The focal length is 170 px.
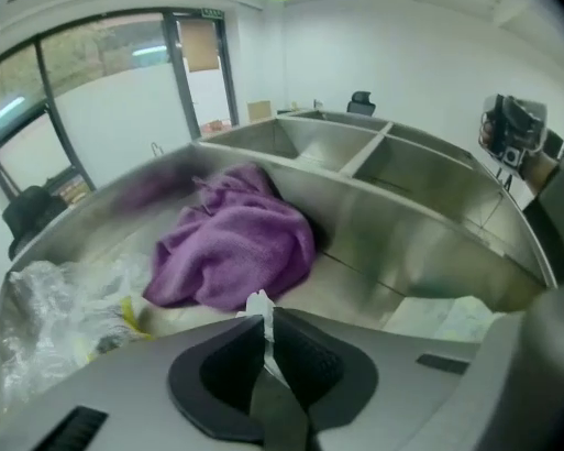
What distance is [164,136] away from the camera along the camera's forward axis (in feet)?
5.70

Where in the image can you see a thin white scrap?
(260, 301)

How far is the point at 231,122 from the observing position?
2.44 meters

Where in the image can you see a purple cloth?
[238, 243]

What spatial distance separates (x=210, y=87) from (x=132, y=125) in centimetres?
123.4

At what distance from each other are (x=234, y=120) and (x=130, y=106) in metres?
1.60

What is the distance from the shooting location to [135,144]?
58.01 inches

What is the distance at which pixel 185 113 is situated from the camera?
181.3 cm

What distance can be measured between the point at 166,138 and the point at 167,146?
12.0 cm

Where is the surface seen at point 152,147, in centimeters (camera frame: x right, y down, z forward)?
(-162.5, -101.4, 164.8)

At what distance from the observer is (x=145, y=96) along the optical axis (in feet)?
4.29

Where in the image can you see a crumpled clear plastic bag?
[55, 301]

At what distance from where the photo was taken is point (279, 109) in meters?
2.72

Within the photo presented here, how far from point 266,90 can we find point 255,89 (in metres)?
0.24

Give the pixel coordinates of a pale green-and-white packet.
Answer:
[452,320]

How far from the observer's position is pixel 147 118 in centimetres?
145.9

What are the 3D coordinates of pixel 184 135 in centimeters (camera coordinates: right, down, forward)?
(-135.4, -128.8, 195.6)

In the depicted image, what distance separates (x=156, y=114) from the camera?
1.53 m
